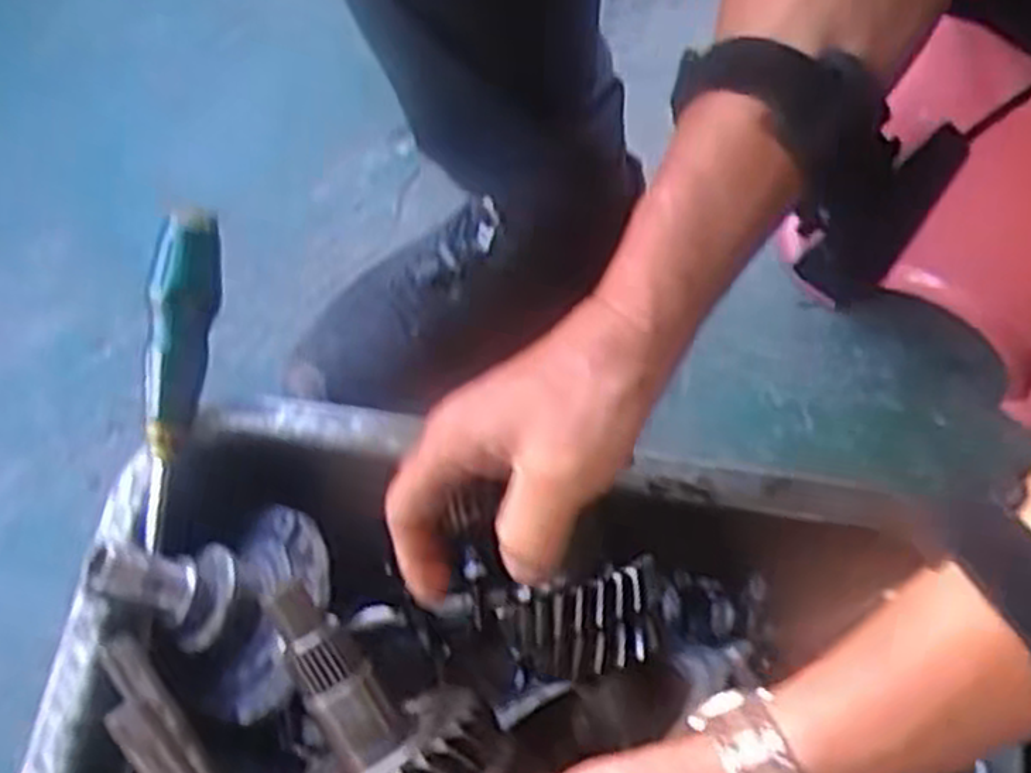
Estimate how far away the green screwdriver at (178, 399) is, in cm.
53.8
